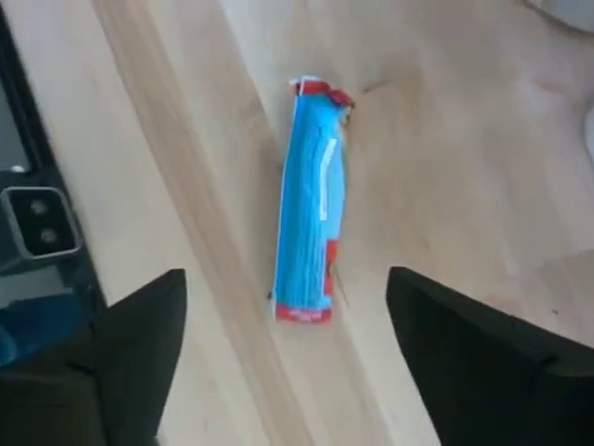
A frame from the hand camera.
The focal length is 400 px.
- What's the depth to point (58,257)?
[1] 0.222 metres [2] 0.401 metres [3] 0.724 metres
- [1] 0.222 metres
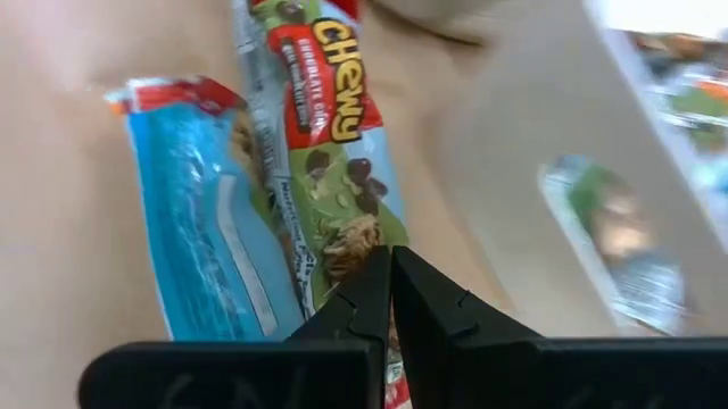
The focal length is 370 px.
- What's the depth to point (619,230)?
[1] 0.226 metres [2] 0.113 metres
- [2] 0.113 metres
